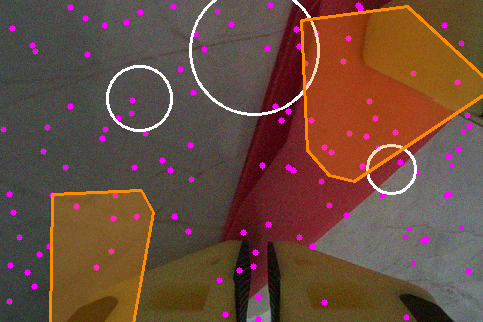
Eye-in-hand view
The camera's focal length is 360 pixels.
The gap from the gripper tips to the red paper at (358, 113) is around 2.0 inches.
